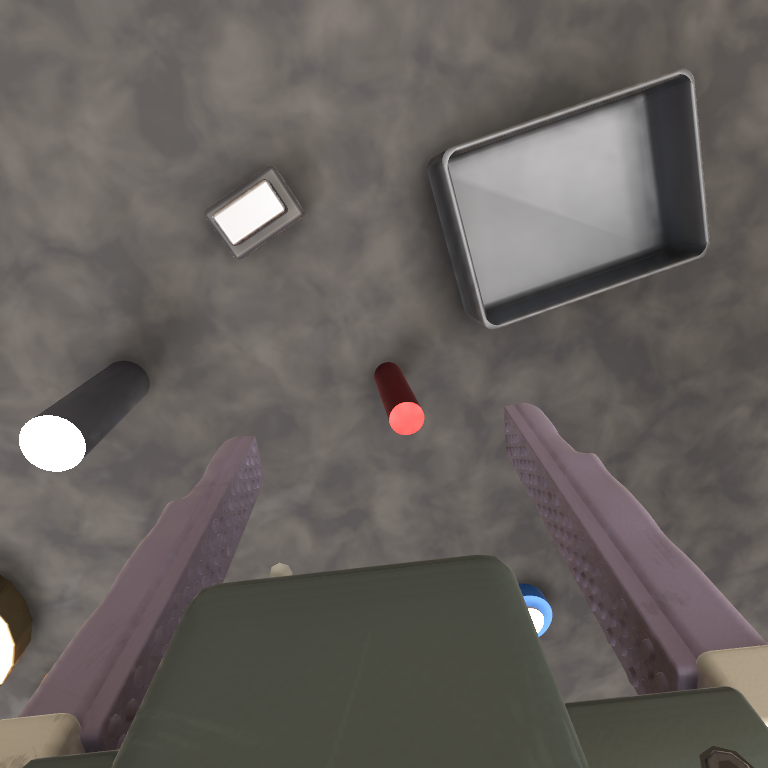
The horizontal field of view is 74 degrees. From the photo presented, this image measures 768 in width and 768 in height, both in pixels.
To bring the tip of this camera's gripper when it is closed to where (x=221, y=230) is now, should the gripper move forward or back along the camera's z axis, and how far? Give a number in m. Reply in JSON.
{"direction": "forward", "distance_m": 0.163}

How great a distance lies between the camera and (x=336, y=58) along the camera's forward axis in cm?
35.8

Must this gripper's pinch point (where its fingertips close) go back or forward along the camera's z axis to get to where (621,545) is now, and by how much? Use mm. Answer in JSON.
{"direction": "back", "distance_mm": 74}

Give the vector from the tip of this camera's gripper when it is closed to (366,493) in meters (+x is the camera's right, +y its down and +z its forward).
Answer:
(-0.015, 0.082, 0.300)

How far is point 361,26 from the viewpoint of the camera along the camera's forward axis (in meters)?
0.353

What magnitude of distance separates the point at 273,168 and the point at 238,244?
0.060 metres

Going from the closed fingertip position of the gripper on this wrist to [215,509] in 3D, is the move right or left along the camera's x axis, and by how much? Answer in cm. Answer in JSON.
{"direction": "left", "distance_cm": 4.1}

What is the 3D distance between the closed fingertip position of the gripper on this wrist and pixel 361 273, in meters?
0.262

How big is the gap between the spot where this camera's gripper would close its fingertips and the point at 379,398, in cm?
27.3

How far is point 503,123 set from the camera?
1.260 feet

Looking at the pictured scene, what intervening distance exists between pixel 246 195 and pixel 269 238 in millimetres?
40

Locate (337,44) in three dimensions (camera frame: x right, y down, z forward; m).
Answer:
(-0.033, -0.239, 0.355)

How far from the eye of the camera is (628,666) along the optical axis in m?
0.087

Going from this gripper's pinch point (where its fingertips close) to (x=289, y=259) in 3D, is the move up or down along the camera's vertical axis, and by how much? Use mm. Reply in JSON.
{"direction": "up", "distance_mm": 117}

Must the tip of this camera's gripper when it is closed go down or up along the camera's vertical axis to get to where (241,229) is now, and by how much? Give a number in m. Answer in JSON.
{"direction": "up", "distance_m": 0.121}

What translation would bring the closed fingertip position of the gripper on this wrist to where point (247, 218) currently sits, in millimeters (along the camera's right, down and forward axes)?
(-88, -128, 161)

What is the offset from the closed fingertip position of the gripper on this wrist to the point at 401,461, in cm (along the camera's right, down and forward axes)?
(1.7, 5.1, 29.4)

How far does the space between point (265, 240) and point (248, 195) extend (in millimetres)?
40

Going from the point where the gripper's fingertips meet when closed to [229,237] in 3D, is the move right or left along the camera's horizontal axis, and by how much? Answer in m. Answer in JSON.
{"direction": "left", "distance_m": 0.101}

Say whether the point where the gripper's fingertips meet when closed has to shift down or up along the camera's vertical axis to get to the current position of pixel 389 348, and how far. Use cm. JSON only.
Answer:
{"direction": "up", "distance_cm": 5.0}
